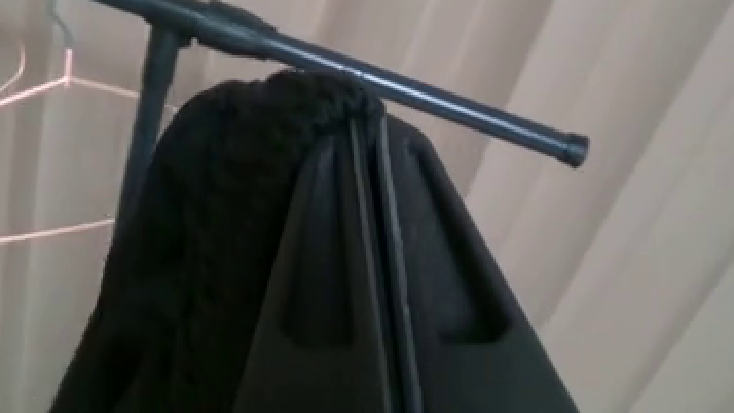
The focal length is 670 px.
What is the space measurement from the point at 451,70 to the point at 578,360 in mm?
518

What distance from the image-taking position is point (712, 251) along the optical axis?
969 mm

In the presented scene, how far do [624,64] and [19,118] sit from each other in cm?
83.3

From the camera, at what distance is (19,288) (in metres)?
1.067

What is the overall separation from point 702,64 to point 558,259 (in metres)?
0.326

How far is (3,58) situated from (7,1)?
0.085 m

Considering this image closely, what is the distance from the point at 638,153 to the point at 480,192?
210 mm

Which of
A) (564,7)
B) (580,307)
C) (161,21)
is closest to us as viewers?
(161,21)

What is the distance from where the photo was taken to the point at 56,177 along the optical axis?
95.8 centimetres

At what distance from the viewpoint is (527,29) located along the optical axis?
0.834 m

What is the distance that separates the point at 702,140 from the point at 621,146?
0.098m

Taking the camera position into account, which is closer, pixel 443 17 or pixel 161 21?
pixel 161 21

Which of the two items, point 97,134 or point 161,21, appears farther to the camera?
point 97,134

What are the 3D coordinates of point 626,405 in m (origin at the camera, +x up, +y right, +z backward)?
(-0.319, 0.415, -1.123)

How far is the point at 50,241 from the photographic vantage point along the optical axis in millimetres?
1018

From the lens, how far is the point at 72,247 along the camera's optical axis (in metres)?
1.043

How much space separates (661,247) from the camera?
0.971 metres

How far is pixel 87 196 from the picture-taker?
3.280ft

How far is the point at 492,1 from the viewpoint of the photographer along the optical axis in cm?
82.6

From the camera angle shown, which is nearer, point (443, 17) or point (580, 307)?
point (443, 17)

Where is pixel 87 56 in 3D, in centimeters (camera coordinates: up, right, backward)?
(20.7, -38.6, -88.5)

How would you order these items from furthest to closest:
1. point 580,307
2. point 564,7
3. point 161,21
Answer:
point 580,307 → point 564,7 → point 161,21

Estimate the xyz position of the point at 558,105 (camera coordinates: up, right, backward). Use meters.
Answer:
(0.131, 0.246, -0.875)
